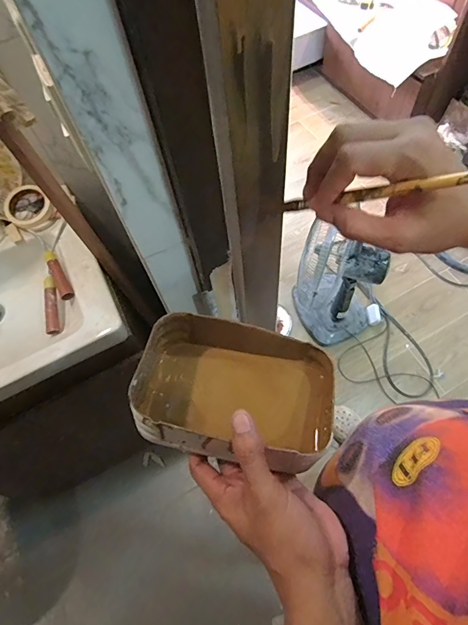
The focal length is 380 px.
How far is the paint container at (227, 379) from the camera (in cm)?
36.8
